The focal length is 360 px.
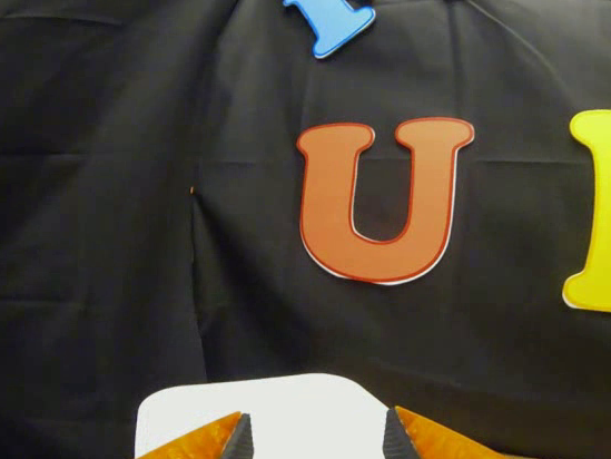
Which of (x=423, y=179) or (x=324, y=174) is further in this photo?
(x=324, y=174)

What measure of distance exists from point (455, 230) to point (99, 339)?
30.26 inches

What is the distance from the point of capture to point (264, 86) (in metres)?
0.737

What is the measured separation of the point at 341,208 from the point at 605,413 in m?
0.590

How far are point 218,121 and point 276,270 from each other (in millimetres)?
439

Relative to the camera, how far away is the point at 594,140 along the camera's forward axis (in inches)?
13.85

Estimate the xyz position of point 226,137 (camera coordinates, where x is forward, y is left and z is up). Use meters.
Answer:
(0.805, 0.187, 0.249)

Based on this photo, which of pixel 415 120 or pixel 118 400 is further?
pixel 118 400

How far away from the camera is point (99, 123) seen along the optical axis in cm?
68.1

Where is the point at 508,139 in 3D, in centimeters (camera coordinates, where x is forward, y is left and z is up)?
(43.9, -28.6, 15.5)

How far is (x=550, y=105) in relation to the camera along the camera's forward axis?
0.392 metres

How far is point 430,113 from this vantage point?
514 mm

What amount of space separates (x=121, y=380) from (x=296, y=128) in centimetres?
75.2

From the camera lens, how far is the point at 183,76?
0.786 m

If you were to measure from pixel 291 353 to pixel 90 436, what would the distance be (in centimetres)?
58.9

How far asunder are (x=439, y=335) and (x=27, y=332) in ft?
2.719

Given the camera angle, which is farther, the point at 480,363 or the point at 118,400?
the point at 118,400

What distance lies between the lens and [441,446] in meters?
0.096

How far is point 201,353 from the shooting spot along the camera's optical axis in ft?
2.694

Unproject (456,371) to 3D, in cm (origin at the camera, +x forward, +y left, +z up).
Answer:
(47.9, -23.7, -24.8)

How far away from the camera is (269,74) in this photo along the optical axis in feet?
2.387
